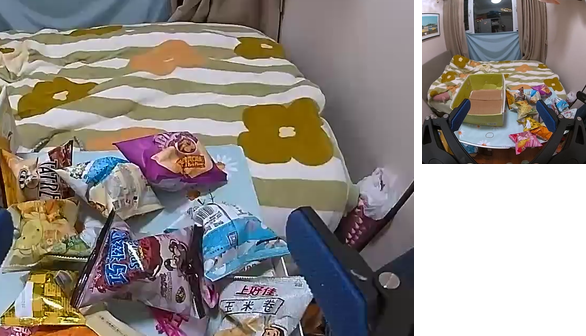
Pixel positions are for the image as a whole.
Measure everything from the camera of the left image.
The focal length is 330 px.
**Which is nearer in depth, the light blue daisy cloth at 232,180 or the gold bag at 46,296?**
the gold bag

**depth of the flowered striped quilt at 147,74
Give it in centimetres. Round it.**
around 102 centimetres

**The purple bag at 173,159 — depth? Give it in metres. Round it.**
around 0.44 metres

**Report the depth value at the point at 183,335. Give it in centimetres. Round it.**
around 31 centimetres

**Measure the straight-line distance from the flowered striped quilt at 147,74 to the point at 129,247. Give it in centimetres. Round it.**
around 83 centimetres

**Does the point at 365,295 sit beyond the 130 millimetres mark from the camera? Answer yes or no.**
no

